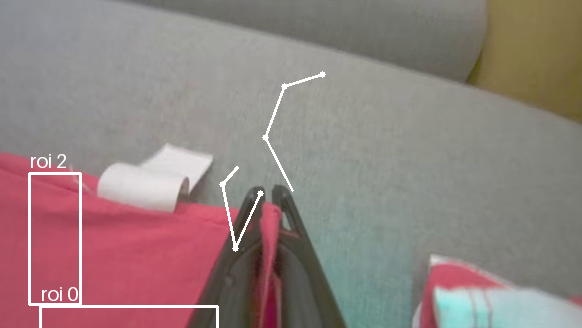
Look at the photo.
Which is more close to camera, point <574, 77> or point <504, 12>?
point <574, 77>
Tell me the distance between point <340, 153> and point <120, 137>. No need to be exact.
0.11 meters
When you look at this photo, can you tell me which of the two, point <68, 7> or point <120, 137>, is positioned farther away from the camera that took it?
point <68, 7>
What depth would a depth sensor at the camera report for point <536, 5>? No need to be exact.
0.33 meters
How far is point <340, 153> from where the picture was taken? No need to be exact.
0.15 meters
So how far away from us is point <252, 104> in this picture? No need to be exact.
0.15 meters
